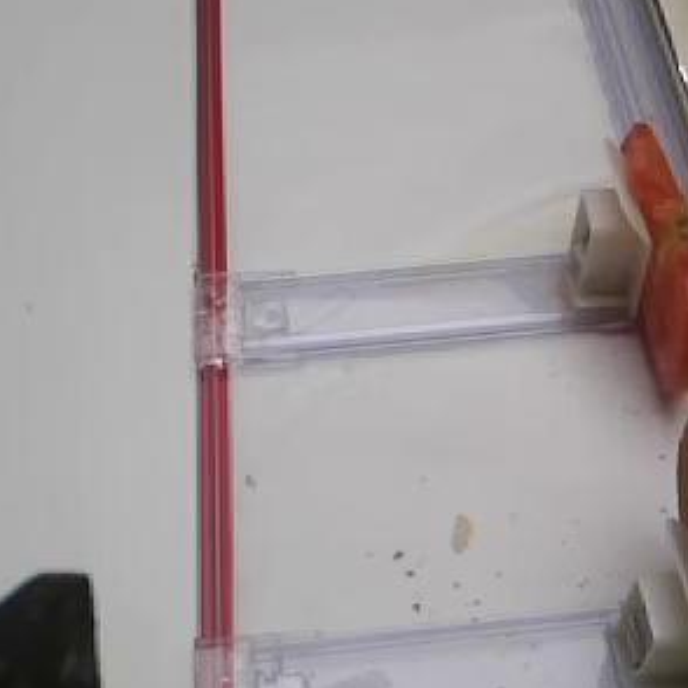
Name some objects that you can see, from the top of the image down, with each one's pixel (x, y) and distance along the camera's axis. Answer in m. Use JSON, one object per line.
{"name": "red tomato slice", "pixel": [649, 179], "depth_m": 0.366}
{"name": "clear plastic strip", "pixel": [272, 319], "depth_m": 0.406}

